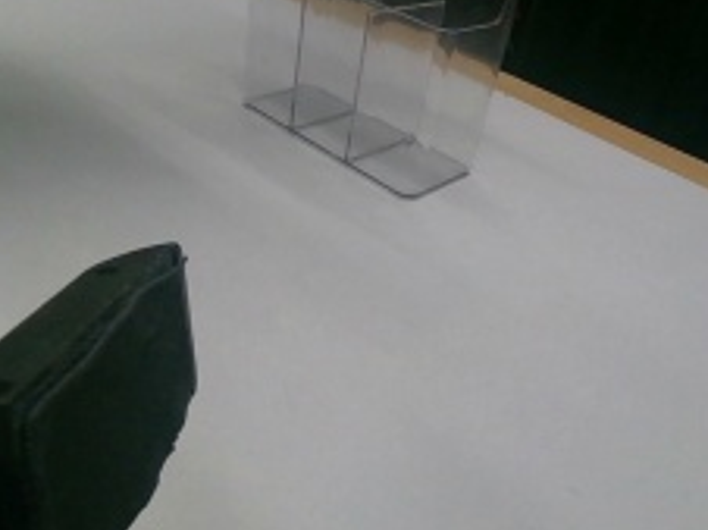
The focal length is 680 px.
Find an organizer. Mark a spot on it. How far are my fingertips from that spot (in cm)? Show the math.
Where the fingertips would meet: pixel (478, 268), depth ≈ 11.2 cm
Organizer: pixel (383, 20), depth ≈ 30.2 cm
Ahead = object depth - fingertip depth = 30.2 - 11.2 = 19.0 cm
Right of the fingertips ≈ -2.7 cm
Down from the fingertips ≈ -9.9 cm
Distance = √(ahead² + right² + down²) = √(19.0² + (-2.7)² + (-9.9)²) = 21.6 cm
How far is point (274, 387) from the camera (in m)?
0.218
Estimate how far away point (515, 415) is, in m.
0.231
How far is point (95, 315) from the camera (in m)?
0.071
